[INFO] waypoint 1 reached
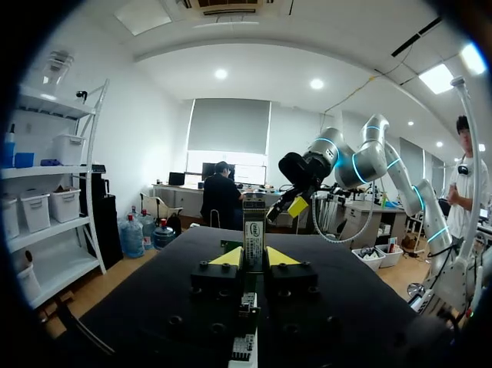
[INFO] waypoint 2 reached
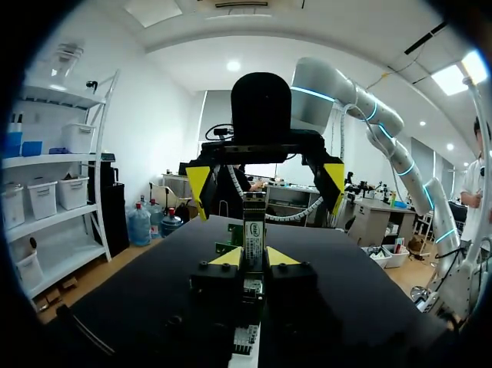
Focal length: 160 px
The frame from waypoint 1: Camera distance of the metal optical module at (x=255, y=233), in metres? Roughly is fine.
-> 0.1 m
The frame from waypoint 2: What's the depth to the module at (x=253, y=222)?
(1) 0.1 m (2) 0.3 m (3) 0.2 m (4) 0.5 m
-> (1)
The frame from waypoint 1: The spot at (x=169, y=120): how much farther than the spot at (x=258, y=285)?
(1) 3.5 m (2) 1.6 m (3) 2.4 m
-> (3)
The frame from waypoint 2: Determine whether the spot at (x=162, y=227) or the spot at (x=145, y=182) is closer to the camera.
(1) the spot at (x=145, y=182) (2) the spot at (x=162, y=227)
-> (2)
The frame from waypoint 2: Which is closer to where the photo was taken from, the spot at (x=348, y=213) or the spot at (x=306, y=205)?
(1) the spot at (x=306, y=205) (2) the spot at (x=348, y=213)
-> (2)
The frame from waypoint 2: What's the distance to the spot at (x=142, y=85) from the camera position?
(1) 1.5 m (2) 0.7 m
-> (1)
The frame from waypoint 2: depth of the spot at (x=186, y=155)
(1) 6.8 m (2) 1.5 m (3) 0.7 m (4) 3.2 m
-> (4)
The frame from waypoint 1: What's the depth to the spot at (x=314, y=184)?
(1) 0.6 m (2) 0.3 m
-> (2)
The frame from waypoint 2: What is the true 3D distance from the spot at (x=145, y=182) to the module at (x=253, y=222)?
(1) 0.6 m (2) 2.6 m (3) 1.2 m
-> (2)
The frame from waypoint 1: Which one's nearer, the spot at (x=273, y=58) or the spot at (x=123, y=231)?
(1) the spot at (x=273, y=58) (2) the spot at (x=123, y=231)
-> (2)
